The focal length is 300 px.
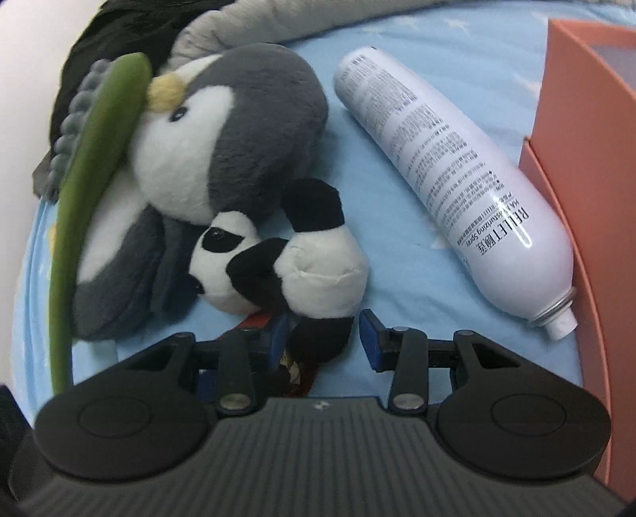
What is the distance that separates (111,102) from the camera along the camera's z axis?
0.434ft

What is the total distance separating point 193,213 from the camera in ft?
0.58

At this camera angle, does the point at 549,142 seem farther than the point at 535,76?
No

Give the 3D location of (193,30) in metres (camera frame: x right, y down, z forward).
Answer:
(-0.167, -0.278, 0.277)

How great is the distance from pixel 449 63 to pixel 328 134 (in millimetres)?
143

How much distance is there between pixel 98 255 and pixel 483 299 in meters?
0.26

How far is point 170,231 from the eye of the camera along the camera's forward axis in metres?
0.18

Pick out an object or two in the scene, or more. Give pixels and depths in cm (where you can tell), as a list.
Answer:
- grey penguin plush (238, 131): 15.6 cm
- long green brush (91, 167): 14.5 cm
- panda plush (287, 258): 15.8 cm
- white spray can (449, 174): 14.0 cm
- salmon box (571, 118)

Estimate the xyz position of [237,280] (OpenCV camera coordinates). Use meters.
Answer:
(-0.046, 0.018, 0.155)

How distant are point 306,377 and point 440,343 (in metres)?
0.10

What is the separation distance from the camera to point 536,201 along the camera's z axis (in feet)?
0.38

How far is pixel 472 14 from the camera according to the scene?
0.794ft

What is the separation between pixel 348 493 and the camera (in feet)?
0.11

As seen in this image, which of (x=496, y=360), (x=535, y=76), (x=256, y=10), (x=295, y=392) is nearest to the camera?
(x=496, y=360)

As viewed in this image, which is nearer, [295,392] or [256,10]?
[295,392]

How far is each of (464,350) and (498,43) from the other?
31.7 centimetres

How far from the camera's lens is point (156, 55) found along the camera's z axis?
29.2 cm

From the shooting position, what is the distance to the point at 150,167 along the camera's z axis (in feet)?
0.53
